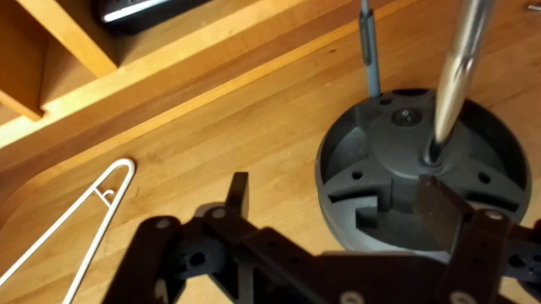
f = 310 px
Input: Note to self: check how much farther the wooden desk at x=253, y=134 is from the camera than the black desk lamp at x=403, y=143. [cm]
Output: Around 16.1 cm.
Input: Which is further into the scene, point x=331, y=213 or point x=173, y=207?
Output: Point x=173, y=207.
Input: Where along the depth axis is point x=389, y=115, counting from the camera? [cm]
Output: Around 24.4 cm.
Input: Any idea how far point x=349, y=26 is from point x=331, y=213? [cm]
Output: Around 28.5 cm.
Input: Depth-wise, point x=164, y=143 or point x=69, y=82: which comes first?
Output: Point x=69, y=82.
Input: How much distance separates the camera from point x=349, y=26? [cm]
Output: Around 42.1 cm.
